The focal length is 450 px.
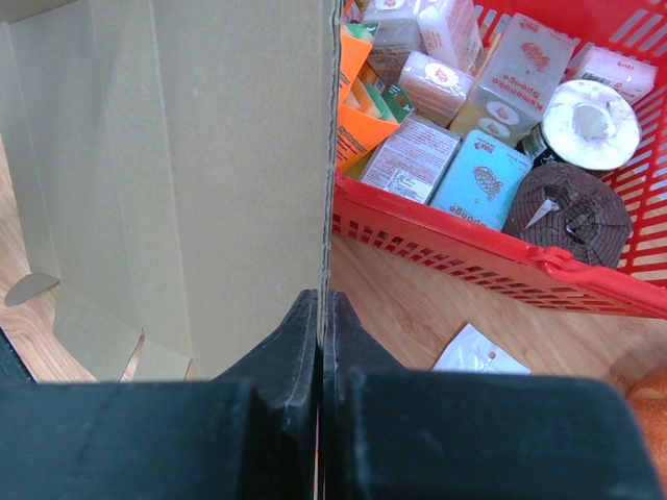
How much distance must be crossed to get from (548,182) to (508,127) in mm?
88

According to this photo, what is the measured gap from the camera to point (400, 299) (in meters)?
0.516

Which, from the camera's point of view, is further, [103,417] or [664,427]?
[664,427]

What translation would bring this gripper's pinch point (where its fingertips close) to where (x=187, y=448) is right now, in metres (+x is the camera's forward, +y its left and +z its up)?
(-0.118, 0.000, 0.003)

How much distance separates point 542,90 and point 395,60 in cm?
14.6

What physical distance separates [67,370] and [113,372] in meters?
0.136

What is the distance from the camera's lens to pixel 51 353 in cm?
48.4

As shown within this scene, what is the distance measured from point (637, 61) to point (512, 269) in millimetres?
294

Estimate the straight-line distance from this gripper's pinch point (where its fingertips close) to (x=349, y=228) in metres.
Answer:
0.317

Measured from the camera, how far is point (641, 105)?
47.8 cm

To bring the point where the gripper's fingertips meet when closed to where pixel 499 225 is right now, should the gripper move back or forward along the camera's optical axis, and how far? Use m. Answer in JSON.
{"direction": "forward", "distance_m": 0.275}

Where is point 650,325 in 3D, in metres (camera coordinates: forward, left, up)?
(0.524, -0.367, -0.087)

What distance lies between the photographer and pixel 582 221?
41.5 centimetres

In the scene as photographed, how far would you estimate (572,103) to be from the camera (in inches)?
17.76

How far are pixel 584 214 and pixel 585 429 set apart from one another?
1.449 ft

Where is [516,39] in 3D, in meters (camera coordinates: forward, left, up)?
(0.446, -0.182, 0.210)

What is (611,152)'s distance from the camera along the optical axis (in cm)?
44.4

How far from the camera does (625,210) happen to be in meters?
0.420

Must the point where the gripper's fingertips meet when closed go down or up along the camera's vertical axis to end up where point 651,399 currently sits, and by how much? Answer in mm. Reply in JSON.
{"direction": "down", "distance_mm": 124}

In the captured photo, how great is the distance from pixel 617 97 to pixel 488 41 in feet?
0.486

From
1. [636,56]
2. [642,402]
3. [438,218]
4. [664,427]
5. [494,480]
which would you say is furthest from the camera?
[636,56]

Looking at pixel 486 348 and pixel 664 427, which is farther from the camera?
pixel 486 348

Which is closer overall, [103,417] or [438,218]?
[103,417]

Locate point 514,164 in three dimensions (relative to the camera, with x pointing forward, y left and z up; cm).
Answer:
(43.7, -17.5, 8.4)

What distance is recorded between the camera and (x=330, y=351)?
0.302 ft

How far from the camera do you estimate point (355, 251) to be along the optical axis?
1.726 feet

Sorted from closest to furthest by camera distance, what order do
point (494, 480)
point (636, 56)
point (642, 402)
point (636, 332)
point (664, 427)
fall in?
point (494, 480)
point (664, 427)
point (642, 402)
point (636, 56)
point (636, 332)
